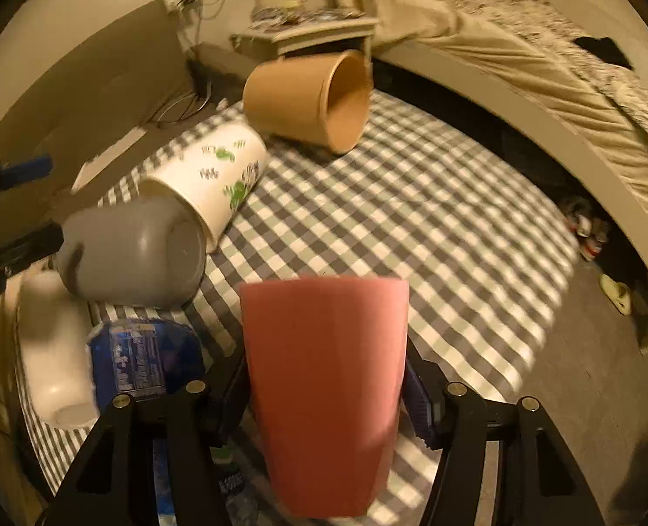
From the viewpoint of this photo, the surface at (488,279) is fifteen centimetres away.
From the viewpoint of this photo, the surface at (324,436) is seven centimetres away.
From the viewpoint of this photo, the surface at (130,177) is twenty-three centimetres away.
